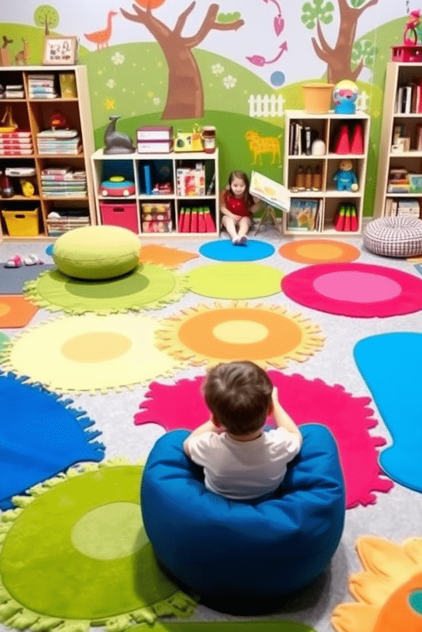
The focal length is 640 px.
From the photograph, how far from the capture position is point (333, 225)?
21.2 feet

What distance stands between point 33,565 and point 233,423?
1022 mm

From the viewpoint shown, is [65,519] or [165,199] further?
[165,199]

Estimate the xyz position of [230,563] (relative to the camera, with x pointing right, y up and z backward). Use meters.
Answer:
(0.06, -0.82, -2.14)

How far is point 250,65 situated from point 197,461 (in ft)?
15.4

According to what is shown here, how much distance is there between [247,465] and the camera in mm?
2210

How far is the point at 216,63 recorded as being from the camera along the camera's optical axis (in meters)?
5.99

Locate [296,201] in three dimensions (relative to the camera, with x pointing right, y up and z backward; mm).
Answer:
(851, 1136, -6248)

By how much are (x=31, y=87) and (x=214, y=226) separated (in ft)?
6.86

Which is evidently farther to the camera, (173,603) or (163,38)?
(163,38)

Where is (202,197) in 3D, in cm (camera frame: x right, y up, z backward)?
(-8, 116, -615)

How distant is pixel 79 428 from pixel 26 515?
2.05 feet

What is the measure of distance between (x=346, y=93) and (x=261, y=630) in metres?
4.95

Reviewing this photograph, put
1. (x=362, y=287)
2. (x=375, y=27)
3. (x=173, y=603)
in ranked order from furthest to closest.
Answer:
(x=375, y=27) → (x=362, y=287) → (x=173, y=603)

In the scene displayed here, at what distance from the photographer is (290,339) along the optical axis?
417cm

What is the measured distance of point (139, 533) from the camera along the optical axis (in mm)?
2635

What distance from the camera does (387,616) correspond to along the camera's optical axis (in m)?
2.23

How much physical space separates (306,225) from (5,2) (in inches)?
137

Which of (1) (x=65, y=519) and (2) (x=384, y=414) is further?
(2) (x=384, y=414)

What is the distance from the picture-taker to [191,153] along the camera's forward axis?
19.8 ft

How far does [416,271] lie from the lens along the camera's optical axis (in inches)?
207

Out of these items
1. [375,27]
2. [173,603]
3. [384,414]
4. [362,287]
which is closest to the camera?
[173,603]

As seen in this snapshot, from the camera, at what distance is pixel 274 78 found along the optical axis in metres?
6.03
